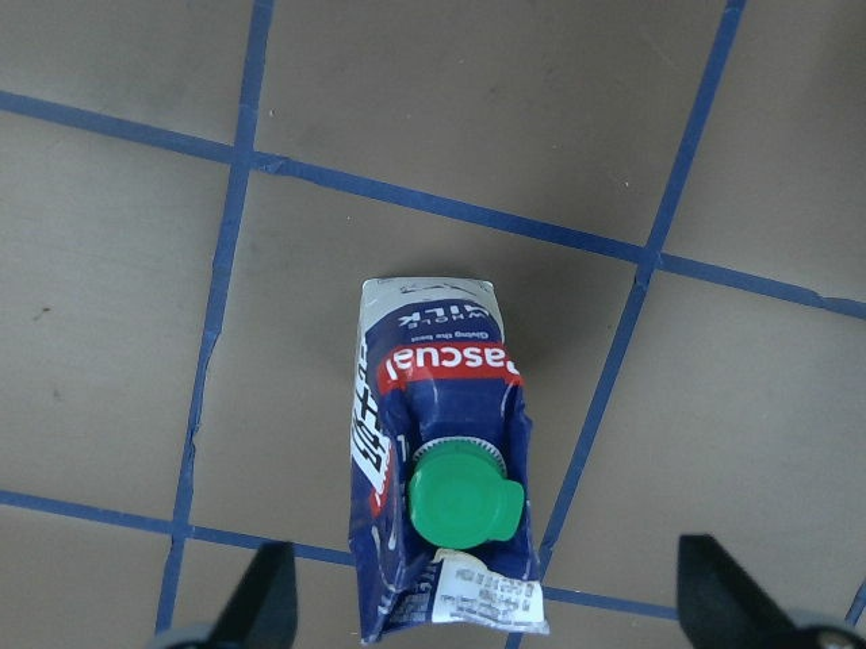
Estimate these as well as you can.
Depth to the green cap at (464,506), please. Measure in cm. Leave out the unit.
19
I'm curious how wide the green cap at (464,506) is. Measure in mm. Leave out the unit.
34
